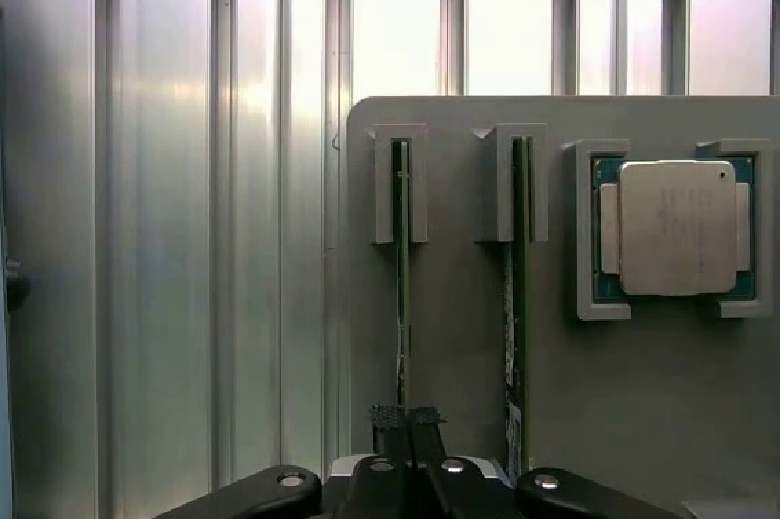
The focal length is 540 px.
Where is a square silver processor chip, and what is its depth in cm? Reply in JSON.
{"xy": [677, 203], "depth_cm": 17.0}
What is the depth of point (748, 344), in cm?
18.6
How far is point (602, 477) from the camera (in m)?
0.184
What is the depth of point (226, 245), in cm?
19.1
